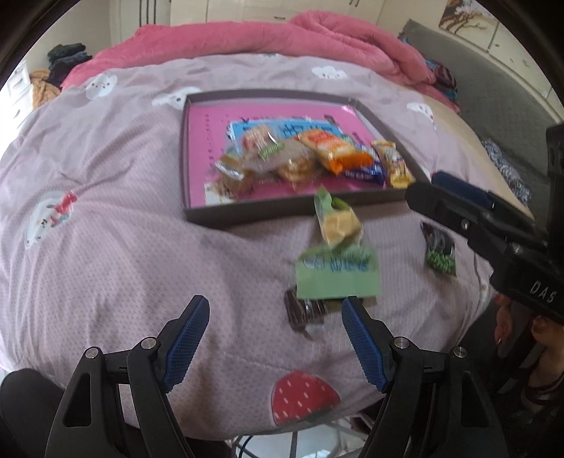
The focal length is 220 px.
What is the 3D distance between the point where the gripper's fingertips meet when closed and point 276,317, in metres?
0.036

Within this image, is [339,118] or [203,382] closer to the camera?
[203,382]

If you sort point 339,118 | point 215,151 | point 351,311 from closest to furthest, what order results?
point 351,311 → point 215,151 → point 339,118

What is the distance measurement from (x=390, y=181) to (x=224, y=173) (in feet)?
0.626

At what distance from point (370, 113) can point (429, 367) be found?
0.391m

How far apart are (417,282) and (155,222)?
25.5 centimetres

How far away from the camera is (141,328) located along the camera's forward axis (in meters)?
0.132

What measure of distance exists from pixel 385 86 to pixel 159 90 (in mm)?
620

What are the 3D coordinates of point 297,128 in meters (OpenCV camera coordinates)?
(0.029, -0.163, 0.283)

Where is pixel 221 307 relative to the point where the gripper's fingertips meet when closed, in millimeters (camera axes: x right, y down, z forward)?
(-41, 14, 21)

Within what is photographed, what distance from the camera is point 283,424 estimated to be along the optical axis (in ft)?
0.426

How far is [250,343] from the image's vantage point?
0.146 metres

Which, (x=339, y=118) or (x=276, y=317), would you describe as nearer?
(x=276, y=317)

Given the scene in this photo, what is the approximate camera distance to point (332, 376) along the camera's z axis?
146 mm

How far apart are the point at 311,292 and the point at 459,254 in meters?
0.227

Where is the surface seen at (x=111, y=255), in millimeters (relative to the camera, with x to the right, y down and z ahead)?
(-143, 12, 148)

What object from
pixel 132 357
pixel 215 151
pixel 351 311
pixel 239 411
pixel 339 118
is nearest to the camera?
pixel 132 357

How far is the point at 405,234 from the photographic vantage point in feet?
0.729

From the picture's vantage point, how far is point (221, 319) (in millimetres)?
149

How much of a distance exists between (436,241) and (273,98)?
1.031 feet

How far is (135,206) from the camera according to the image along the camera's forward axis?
0.172 m

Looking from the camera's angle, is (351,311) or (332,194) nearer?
(351,311)

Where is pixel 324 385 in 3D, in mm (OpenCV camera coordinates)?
(37, 116, 143)

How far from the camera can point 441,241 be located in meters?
0.196

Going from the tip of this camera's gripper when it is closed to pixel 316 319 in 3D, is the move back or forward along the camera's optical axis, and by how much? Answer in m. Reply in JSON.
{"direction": "forward", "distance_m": 0.022}

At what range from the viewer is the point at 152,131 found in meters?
0.230

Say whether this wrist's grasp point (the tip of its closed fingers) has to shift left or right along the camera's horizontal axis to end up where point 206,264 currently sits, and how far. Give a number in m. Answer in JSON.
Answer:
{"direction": "left", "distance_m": 0.055}
